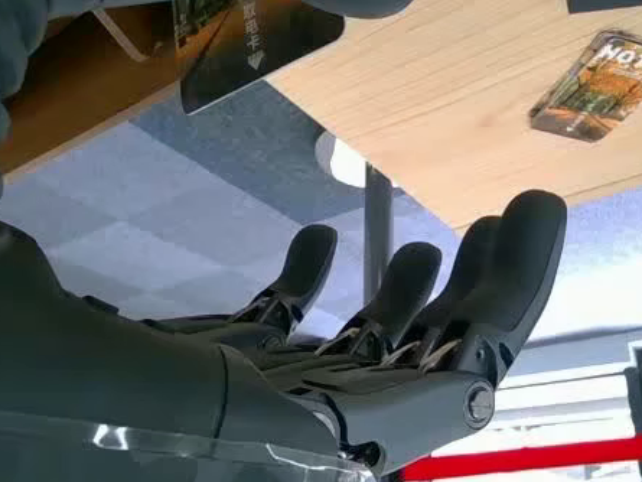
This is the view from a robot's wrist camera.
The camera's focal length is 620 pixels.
Q: Find out if the card located at (x=606, y=87) is farther than 100 mm from the camera
(A) No
(B) Yes
A: (B) Yes
Q: what is distance of the spot at pixel (x=55, y=108) to the camera
(A) 331 mm
(B) 192 mm
A: (B) 192 mm
Q: Give the 3D distance separating the card located at (x=606, y=87) and the spot at pixel (x=120, y=81).
(A) 90 mm
(B) 230 mm
(C) 144 mm
A: (B) 230 mm
Q: is the spot at pixel (x=354, y=85) closer than 100 mm to the camera
(A) No
(B) Yes
A: (A) No
Q: For this image, determine the depth of the spot at pixel (x=414, y=106).
(A) 323 mm
(B) 151 mm
(C) 474 mm
(D) 221 mm
A: (A) 323 mm
